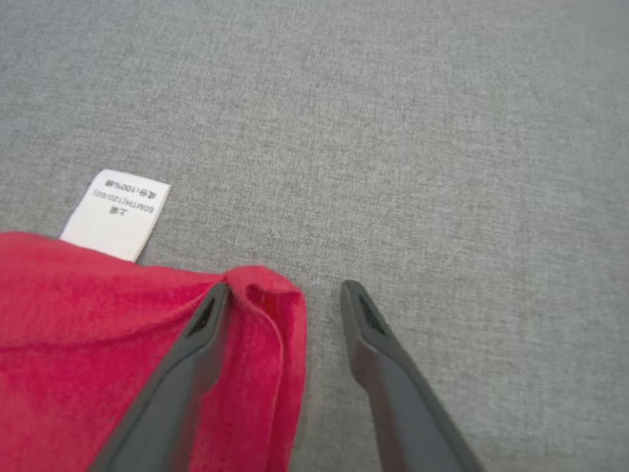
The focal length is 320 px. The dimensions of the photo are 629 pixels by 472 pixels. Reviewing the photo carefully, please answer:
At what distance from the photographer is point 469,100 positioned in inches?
5.55

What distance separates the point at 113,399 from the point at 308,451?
0.056m

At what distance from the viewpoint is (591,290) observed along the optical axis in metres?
0.117

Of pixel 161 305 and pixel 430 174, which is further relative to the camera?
pixel 430 174

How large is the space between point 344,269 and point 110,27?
149 millimetres

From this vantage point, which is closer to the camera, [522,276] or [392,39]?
[522,276]

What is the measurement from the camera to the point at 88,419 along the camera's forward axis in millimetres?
81

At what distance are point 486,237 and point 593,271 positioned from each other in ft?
0.129

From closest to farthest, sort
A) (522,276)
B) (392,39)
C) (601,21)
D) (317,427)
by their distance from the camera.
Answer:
(317,427), (522,276), (392,39), (601,21)

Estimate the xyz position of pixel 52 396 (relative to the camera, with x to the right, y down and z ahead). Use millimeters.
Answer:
(-73, 45, 81)

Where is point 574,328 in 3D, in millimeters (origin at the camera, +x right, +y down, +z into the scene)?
(84, 30, 111)

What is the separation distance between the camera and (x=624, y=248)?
124mm

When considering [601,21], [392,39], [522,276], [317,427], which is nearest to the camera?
[317,427]

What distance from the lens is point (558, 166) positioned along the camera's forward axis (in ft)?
0.439

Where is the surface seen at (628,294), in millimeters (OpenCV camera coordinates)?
(108, 20, 118)

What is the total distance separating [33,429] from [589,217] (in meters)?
0.193

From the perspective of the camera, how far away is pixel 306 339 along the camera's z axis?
3.88 inches

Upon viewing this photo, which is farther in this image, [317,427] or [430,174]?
[430,174]

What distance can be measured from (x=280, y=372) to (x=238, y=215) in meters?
0.051

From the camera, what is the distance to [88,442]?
7.9 centimetres

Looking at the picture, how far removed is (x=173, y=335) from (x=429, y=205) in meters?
0.095

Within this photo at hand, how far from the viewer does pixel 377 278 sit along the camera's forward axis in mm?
108

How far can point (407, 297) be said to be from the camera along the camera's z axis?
10.7 cm
